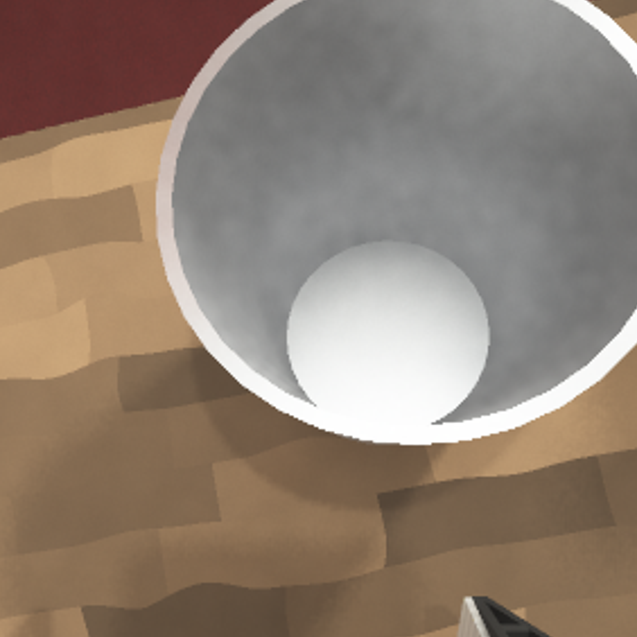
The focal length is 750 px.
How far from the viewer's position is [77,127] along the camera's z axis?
0.253 metres

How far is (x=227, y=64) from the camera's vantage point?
0.148m

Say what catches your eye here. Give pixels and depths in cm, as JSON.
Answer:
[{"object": "cup", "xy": [423, 199], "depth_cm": 21.1}]

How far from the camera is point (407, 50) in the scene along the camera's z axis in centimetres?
16.7

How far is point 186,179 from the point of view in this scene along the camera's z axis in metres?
0.146

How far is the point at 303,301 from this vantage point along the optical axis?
22.7 centimetres

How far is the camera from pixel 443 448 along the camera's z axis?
21.6 centimetres

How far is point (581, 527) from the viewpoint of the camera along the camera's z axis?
20.8 centimetres
